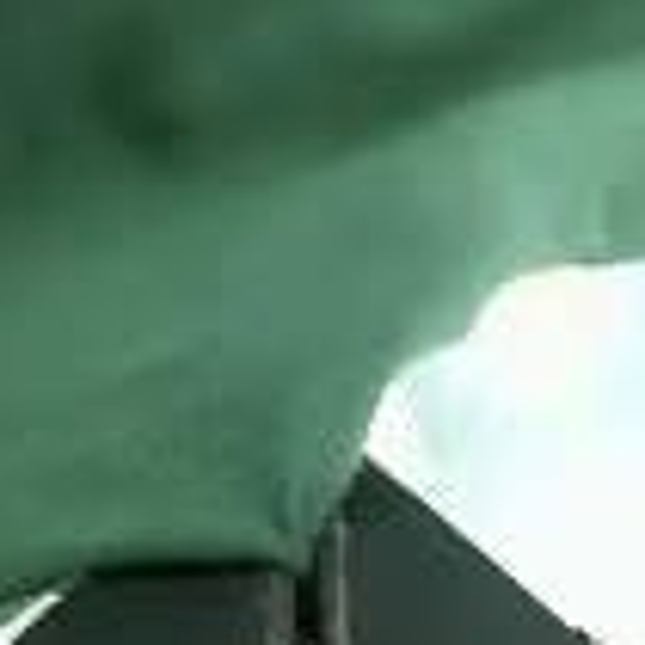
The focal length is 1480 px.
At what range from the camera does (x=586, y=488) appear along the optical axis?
0.488 m

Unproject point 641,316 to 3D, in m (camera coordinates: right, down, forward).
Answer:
(0.109, -0.002, 0.503)

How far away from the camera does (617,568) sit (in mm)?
506

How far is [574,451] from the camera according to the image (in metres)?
0.480

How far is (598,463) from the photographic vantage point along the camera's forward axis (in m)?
0.492

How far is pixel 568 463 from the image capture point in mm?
479

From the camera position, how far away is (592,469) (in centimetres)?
48.9

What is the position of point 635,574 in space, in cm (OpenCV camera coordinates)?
(10.8, 8.7, 51.5)

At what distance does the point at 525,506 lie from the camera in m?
0.463

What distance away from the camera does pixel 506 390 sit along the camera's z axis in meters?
0.451

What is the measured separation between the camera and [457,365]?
1.416 ft
